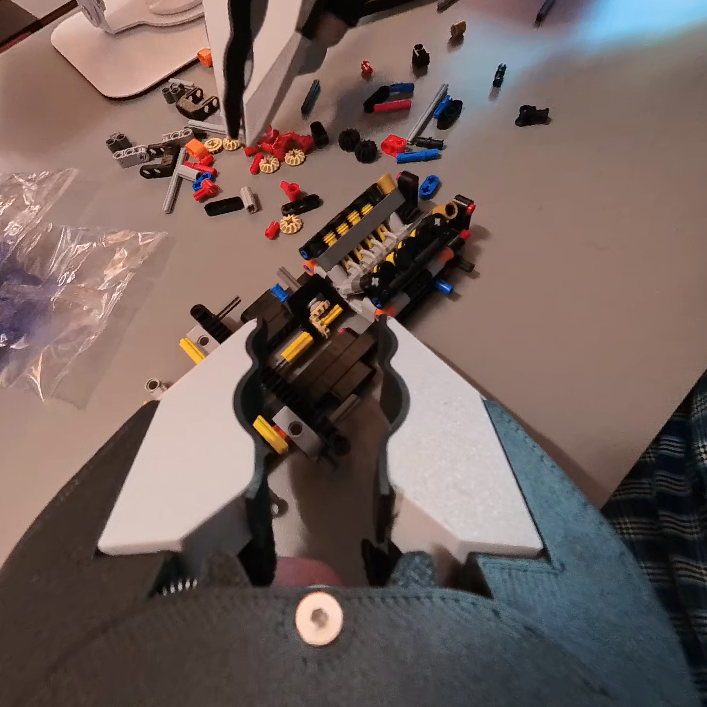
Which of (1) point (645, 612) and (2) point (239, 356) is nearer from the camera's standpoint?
(1) point (645, 612)

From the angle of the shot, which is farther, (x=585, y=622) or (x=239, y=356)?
(x=239, y=356)

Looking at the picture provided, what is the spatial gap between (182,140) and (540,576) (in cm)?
29.8

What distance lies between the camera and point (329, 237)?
0.171 m

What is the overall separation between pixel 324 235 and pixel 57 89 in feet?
1.039

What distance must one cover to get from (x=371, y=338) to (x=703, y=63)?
266 millimetres

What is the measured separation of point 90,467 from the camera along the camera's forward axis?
71mm

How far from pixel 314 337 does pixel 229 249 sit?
8.3cm

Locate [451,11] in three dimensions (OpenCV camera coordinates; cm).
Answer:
(7.0, -25.3, 29.0)

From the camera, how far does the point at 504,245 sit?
0.658 feet

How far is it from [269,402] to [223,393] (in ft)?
0.221

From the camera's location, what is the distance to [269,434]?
0.144 metres

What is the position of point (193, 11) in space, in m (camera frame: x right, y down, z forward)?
(-0.138, -0.290, 0.312)

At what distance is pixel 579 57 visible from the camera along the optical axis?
256 millimetres

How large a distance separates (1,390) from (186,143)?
192 mm

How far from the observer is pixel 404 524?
6.9 cm

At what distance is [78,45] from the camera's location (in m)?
0.316

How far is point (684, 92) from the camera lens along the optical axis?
0.235 metres

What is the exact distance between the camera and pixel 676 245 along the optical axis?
7.61 inches

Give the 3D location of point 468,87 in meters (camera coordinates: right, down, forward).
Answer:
(0.072, -0.172, 0.254)
